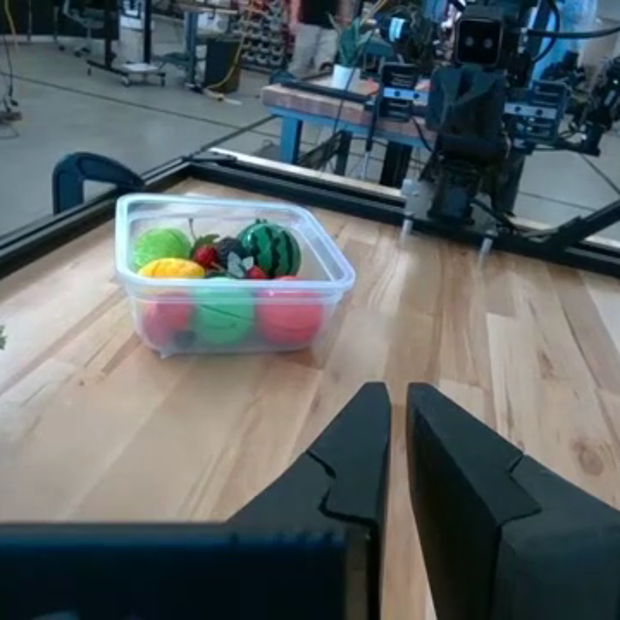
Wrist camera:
1. Check whether the width of the red ball seen at (x=291, y=319) is under 20 millimetres. Write 1 for yes and 0 for no.
0
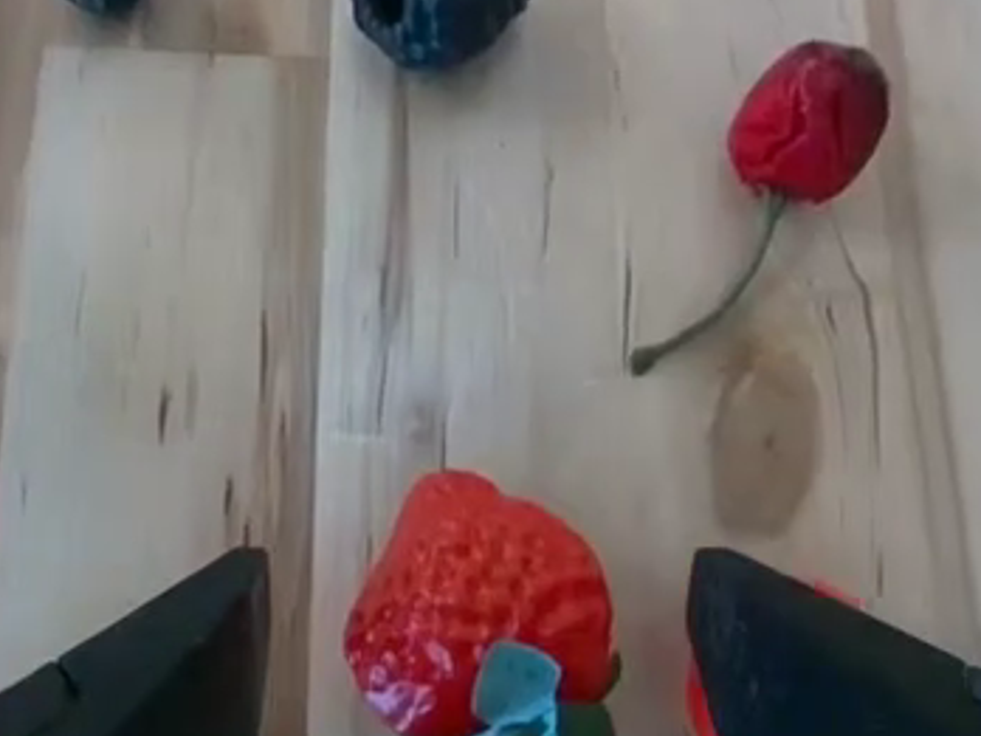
2. Check whether the width of the small red tomato seen at (x=807, y=131) is under 43 millimetres. Write 1 for yes and 0 for no.
1
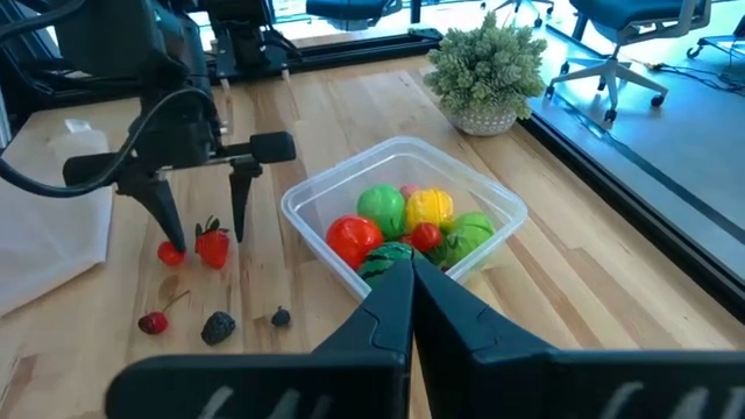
3. Check whether the width of the strawberry seen at (x=213, y=240) is under 70 millimetres. Write 1 for yes and 0 for no.
1
